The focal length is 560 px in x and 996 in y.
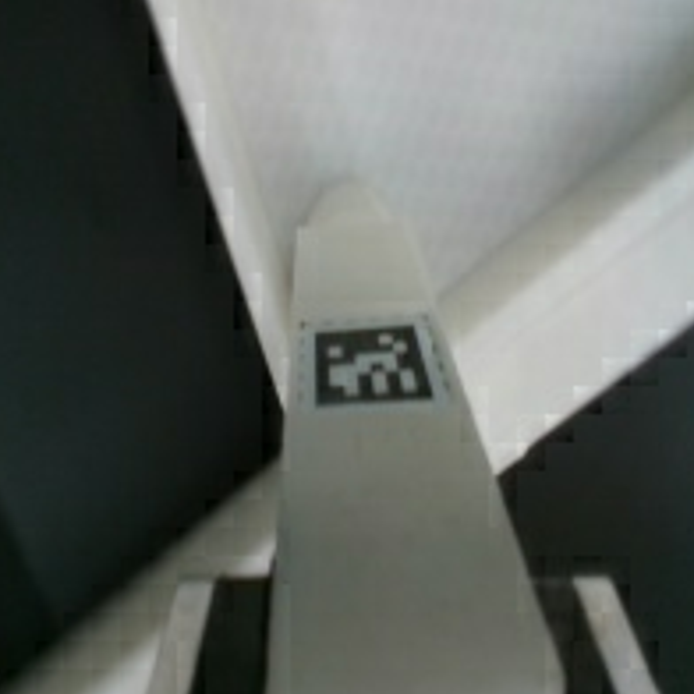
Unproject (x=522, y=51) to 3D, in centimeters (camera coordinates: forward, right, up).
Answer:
(17.0, 5.4, 5.1)

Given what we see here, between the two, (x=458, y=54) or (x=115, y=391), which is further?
(x=115, y=391)

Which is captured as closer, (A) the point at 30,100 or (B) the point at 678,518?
(A) the point at 30,100

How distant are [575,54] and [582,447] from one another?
7.8cm

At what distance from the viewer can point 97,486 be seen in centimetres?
19.8

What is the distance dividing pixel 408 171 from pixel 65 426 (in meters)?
0.13

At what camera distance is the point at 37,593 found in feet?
0.68

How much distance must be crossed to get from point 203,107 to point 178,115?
3.1 cm

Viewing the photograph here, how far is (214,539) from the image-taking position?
0.19m

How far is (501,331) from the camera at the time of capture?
16.2 centimetres

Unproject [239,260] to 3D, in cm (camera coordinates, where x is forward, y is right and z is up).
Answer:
(15.5, -3.0, 1.4)

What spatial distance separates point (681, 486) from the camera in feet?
0.68

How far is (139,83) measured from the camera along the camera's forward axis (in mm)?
171

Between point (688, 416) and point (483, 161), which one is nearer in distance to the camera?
point (483, 161)

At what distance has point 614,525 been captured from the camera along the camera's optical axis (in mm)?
208

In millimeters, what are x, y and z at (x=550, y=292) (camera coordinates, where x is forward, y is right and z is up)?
(160, 58, 9)

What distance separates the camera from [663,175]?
157 mm

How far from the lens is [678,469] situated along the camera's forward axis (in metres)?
0.20

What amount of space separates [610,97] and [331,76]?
0.287 ft

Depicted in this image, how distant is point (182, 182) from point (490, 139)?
9.8 centimetres

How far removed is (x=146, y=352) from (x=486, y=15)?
4.93 inches
